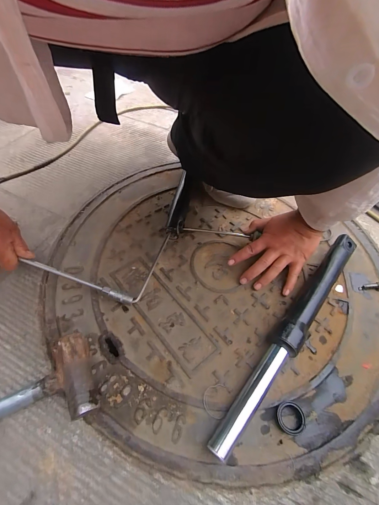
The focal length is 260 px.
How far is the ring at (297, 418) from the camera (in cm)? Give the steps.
Opposite edges: (291, 401), (291, 436)
True size ≈ 4.4 cm
Apparent size = 436 − 401 = 35 px
Distance = focal length × true size / apparent size = 260 × 4.4 / 35 = 32.7 cm
